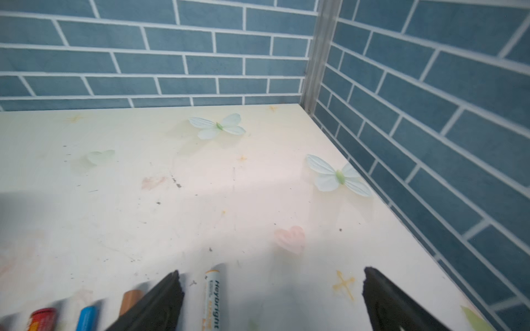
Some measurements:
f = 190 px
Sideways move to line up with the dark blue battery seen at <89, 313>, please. 136 mm left
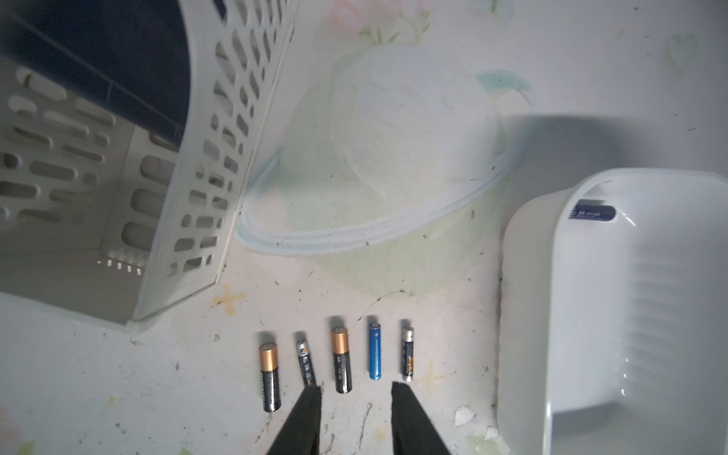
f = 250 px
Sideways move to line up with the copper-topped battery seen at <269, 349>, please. 69 mm left
